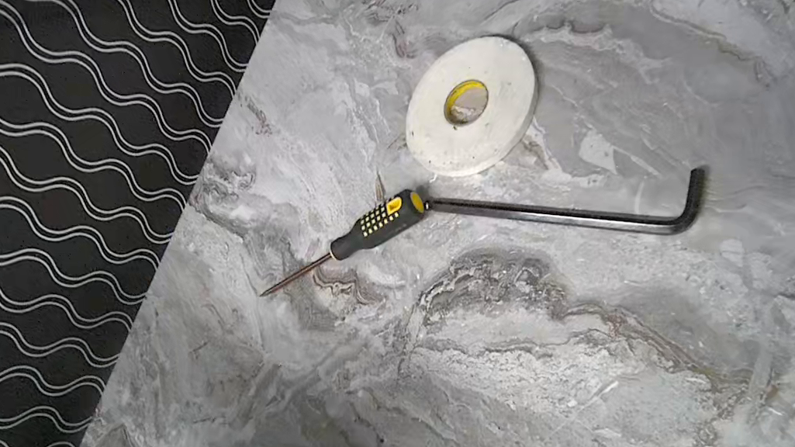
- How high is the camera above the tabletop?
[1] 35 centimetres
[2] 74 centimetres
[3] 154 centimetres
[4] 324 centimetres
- 1
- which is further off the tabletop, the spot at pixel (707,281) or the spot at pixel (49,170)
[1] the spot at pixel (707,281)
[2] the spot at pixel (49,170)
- 2
